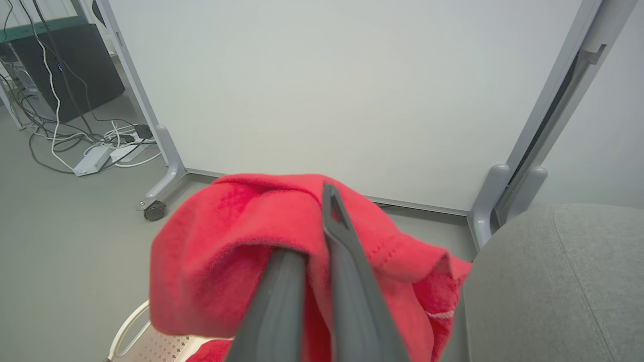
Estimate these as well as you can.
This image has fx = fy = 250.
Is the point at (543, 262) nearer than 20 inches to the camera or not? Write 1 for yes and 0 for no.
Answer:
1
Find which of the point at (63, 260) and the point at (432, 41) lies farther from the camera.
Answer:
That's the point at (63, 260).
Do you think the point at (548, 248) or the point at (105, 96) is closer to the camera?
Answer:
Closer: the point at (548, 248)
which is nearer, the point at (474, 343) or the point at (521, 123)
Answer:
That would be the point at (474, 343).
